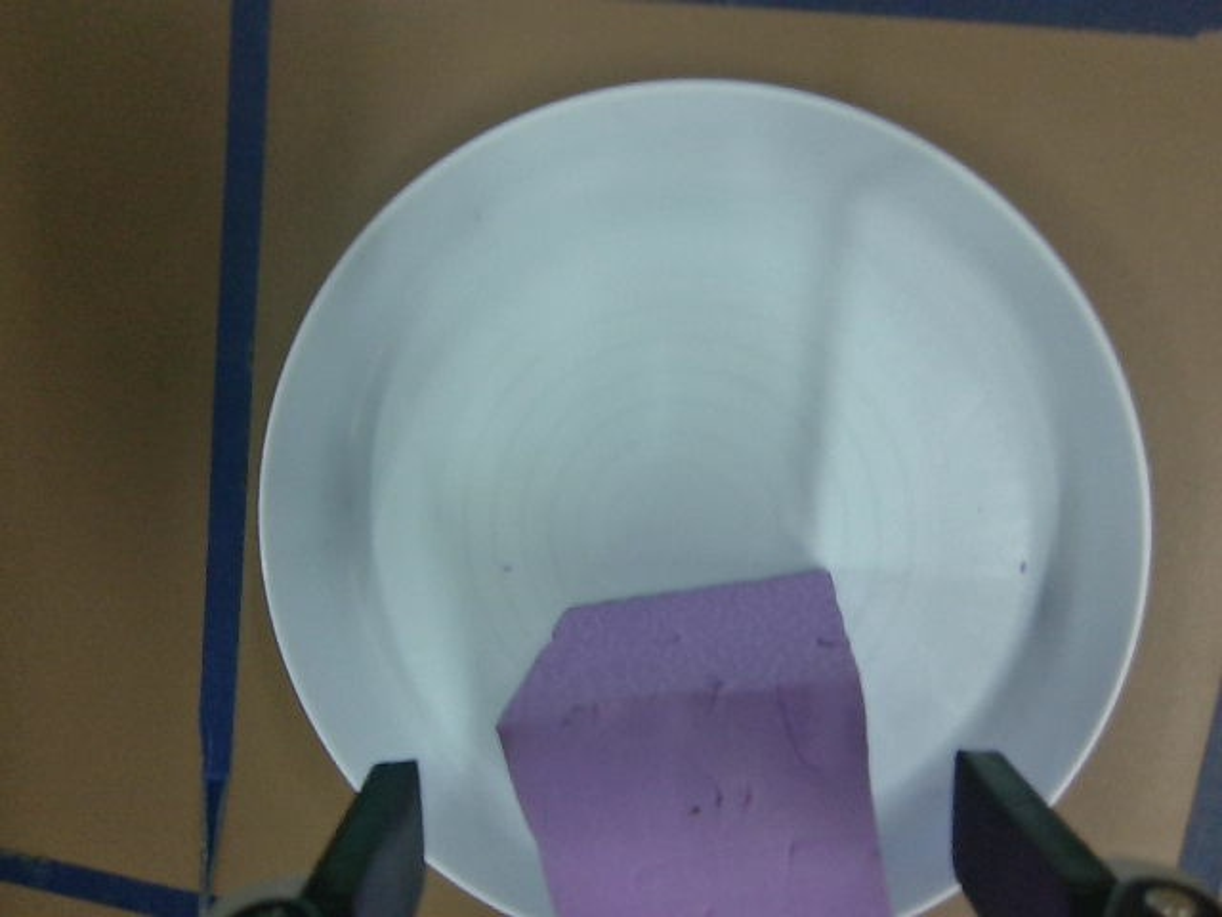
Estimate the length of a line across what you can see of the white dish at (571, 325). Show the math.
Real size ≈ 19.8 cm
Edge pixels: (260, 502), (1148, 493)
Size in pixels = √((1148 - 260)² + (502 - 493)²) = 888 px
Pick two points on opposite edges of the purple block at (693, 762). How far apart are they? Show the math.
Real size ≈ 6.4 cm
Edge pixels: (514, 784), (865, 741)
Size in pixels = √((865 - 514)² + (784 - 741)²) = 354 px
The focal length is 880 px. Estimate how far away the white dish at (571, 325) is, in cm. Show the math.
Depth = focal length · real size / size in pixels = 880 · 19.8 / 888 = 19.6 cm
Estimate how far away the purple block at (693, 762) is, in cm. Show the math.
Depth = focal length · real size / size in pixels = 880 · 6.4 / 354 = 15.9 cm
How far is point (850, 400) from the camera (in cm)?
19.8
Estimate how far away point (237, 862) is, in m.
0.244
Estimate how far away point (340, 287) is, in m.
0.202
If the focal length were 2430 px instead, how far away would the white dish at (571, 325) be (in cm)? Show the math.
Depth = focal length · real size / size in pixels = 2430 · 19.8 / 888 = 54.2 cm
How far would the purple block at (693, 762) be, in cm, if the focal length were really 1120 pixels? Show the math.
Depth = focal length · real size / size in pixels = 1120 · 6.4 / 354 = 20.2 cm
